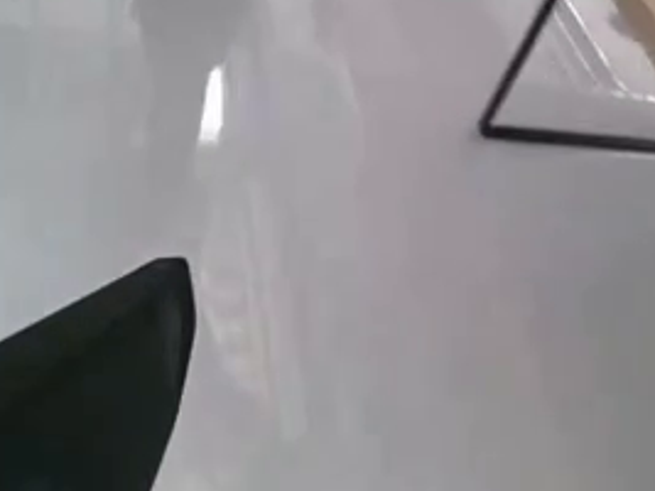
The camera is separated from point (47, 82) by 421 mm.
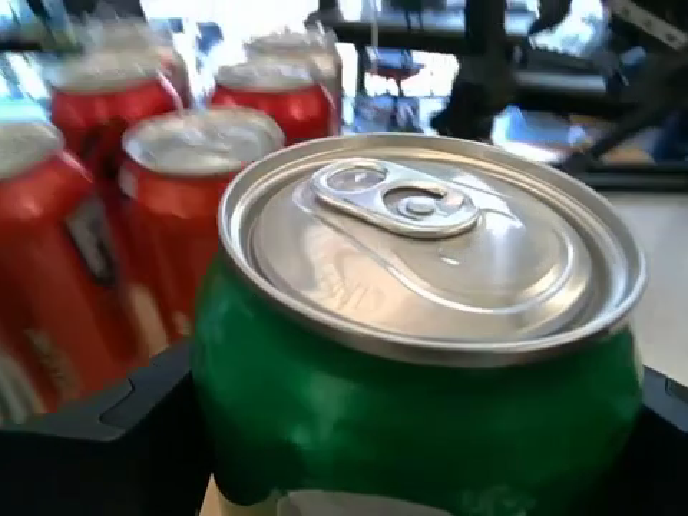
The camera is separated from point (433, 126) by 651 mm.
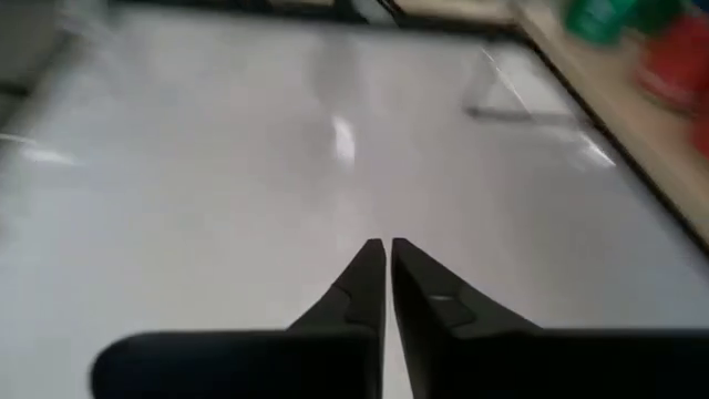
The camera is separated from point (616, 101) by 277 mm.
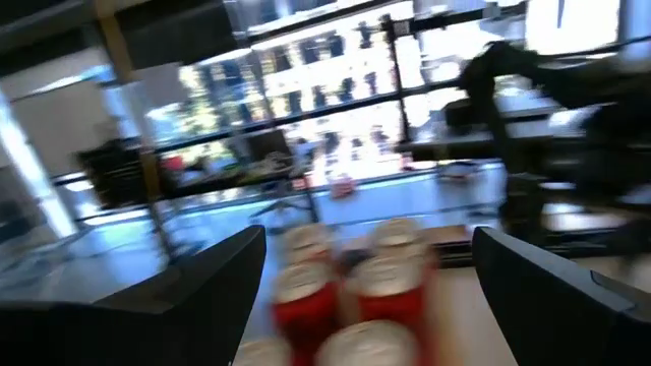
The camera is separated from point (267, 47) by 3011 mm.
